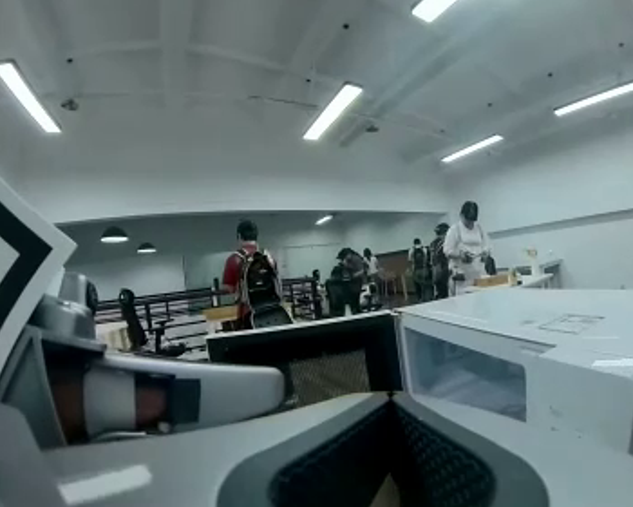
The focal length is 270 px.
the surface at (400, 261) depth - 5.30 m
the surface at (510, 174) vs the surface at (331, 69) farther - the surface at (510, 174)
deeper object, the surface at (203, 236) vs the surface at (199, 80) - the surface at (203, 236)
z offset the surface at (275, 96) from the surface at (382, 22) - 1.36 m
